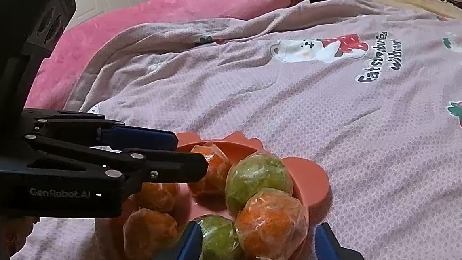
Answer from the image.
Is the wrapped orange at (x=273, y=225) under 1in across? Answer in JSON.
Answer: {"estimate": false}
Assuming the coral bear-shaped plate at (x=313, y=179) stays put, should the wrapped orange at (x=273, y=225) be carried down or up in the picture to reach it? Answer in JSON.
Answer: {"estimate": "up"}
